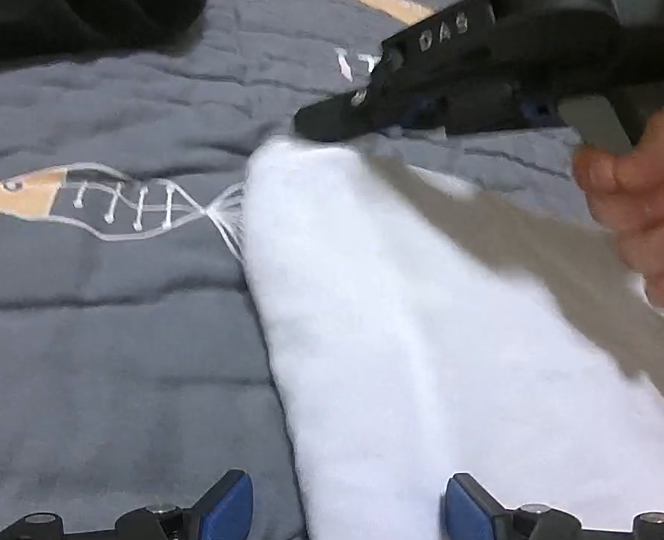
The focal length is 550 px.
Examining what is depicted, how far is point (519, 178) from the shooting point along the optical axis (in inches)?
17.01

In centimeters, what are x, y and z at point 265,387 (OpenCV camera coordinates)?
(-2.3, 4.0, 18.6)

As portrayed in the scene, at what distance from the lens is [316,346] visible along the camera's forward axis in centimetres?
18.2

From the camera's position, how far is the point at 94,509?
0.134 m

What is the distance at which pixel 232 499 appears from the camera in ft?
0.404

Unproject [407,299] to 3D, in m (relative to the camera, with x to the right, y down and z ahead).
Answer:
(0.027, 0.011, 0.202)

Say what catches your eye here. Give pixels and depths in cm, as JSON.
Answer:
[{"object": "white garment", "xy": [446, 334], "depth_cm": 19.5}]

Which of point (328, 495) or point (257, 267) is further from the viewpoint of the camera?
point (257, 267)

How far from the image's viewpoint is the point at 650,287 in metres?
0.182

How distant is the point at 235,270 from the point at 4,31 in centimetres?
22.2

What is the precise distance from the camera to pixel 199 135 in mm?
304

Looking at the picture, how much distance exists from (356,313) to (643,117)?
0.126 metres

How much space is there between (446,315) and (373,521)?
86mm

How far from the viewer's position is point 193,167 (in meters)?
0.279

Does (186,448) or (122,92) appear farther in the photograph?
(122,92)

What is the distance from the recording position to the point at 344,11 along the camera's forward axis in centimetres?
67.0

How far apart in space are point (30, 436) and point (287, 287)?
101 millimetres

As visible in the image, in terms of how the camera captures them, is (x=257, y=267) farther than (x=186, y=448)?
Yes
